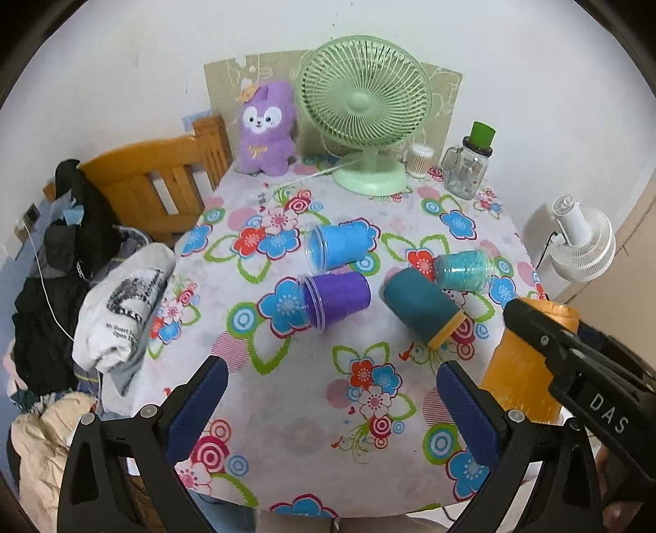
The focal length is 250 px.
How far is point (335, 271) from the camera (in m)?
0.390
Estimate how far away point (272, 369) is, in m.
0.307
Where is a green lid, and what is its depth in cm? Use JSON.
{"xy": [481, 135], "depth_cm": 38.9}
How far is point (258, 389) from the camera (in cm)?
29.2
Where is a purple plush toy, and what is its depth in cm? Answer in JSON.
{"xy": [267, 117], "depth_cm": 44.0}
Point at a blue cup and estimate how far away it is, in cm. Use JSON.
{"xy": [331, 247], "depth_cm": 34.2}
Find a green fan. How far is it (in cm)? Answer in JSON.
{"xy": [365, 93], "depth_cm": 28.8}
